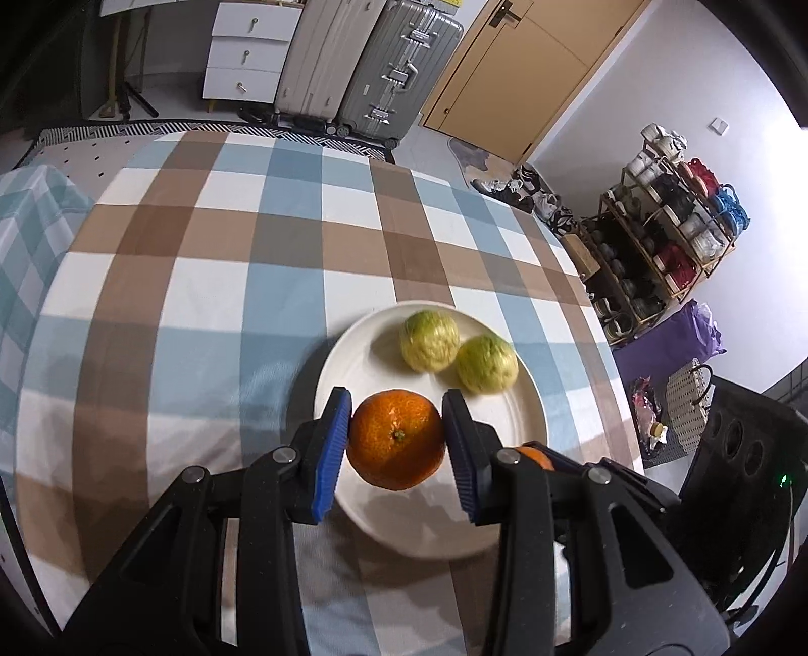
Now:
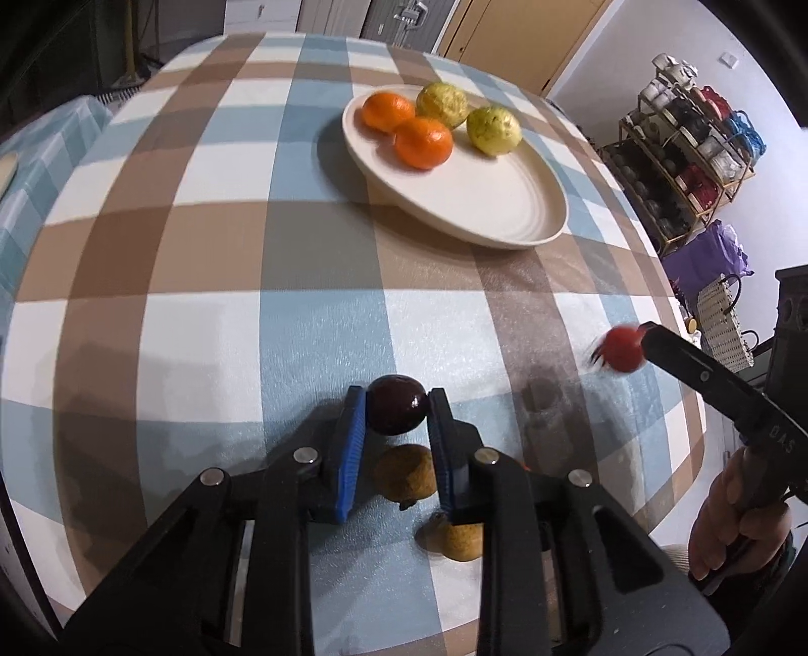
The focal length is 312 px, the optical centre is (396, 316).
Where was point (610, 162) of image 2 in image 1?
[587, 237]
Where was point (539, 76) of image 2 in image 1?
[521, 143]
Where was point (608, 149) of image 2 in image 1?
[586, 223]
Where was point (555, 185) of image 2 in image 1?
[541, 427]
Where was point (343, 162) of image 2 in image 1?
hidden
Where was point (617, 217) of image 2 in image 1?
[598, 393]
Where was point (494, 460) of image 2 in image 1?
on the gripper
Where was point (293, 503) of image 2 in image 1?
on the gripper
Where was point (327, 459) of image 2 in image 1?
on the gripper
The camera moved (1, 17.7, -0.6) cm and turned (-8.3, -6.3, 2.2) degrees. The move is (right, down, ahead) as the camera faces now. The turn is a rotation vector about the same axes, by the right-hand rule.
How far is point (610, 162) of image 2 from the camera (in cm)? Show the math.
Same point in image 1: (587, 237)
Lens distortion: too large to triangulate
Depth by eye ≈ 122.1 cm
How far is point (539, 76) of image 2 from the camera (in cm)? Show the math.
Same point in image 1: (521, 143)
Lens distortion: too large to triangulate
Depth by eye ≈ 164.1 cm
